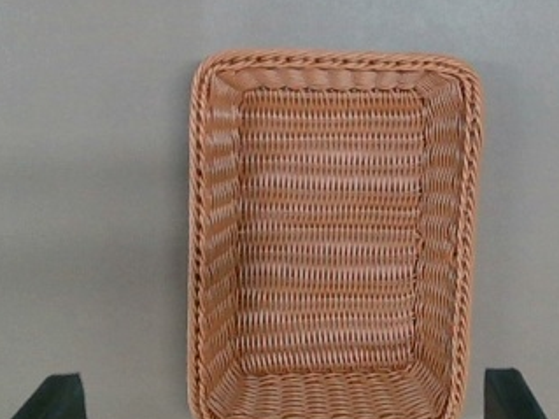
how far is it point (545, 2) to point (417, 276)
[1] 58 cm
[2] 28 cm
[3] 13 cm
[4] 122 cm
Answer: 2
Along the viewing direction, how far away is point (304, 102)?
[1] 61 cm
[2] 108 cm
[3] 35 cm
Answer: 1
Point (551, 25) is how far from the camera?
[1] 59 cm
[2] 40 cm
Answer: 1
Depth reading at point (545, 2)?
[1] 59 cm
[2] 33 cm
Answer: 1
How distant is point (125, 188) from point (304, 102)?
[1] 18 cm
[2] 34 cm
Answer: 1
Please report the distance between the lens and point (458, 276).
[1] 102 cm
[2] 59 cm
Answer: 2
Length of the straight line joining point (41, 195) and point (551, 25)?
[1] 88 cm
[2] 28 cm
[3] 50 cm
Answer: 3
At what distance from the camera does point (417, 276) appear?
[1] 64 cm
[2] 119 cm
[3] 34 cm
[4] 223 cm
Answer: 1
